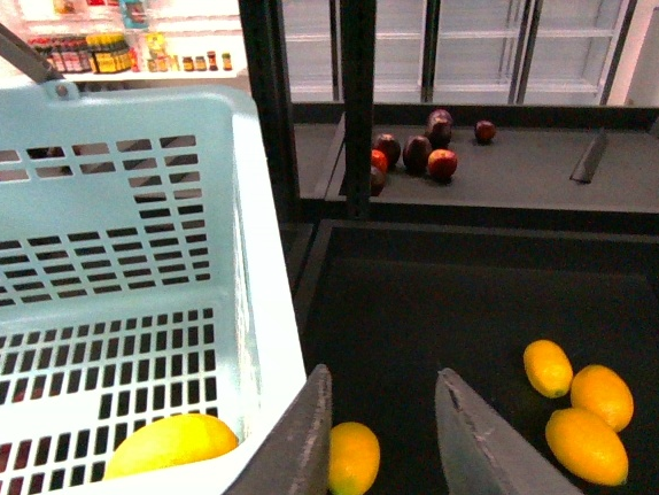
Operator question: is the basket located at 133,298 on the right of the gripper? no
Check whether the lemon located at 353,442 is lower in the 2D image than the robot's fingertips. yes
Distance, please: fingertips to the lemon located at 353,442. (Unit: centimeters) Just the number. 41.7
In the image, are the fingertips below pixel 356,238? yes
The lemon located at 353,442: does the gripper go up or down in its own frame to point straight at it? down
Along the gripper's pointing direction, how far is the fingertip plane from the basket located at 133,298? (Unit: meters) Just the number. 0.283
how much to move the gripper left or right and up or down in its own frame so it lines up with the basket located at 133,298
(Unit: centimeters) left: 20.6; down: 15.7
